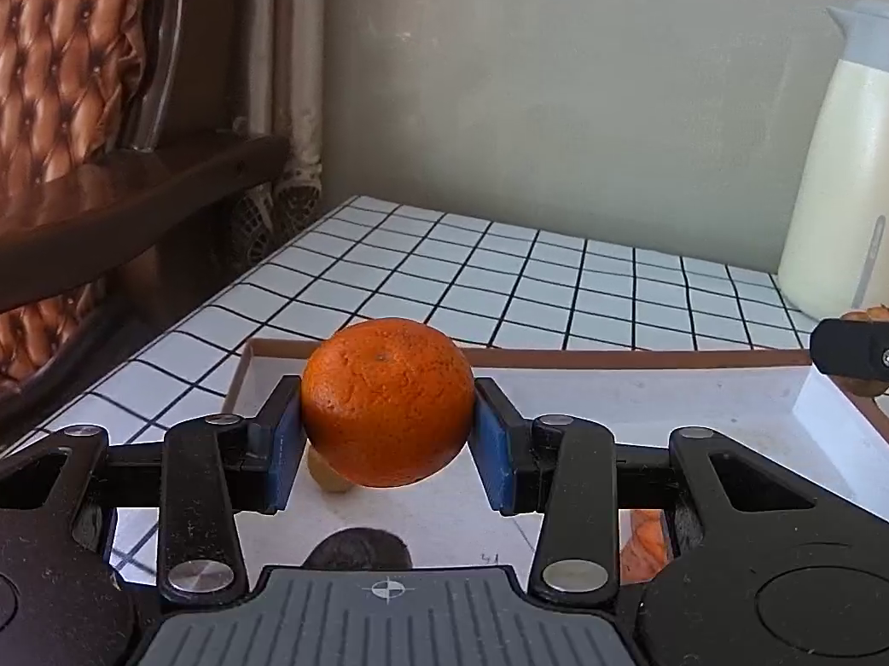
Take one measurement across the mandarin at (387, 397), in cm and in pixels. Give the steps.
True span ≈ 3.8 cm
Edges: (380, 319), (396, 488)
Span in pixels = sqrt((396 - 380)^2 + (488 - 319)^2) = 170 px
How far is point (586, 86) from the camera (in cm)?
59.3
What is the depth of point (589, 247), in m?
0.576
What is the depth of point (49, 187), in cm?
44.5
